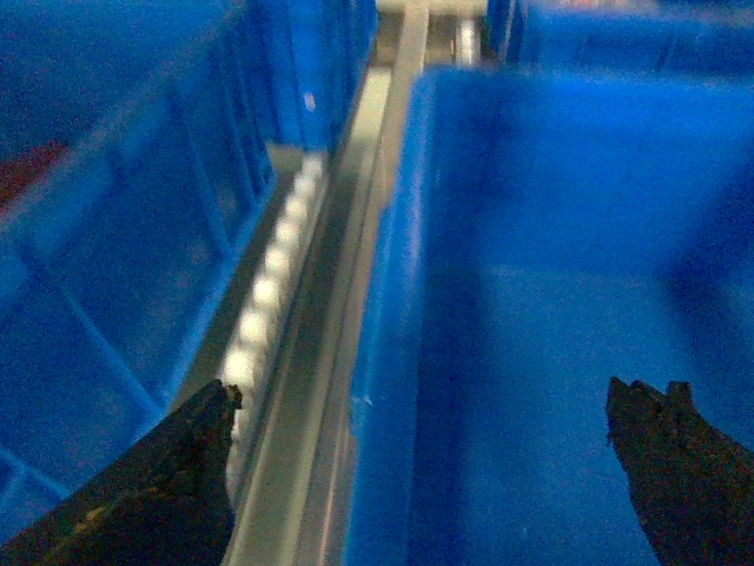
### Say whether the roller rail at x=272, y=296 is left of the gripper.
Yes

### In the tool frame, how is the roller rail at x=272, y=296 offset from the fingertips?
Left 10.5 cm / down 13.6 cm / forward 27.0 cm

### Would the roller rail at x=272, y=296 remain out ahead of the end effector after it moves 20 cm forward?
Yes

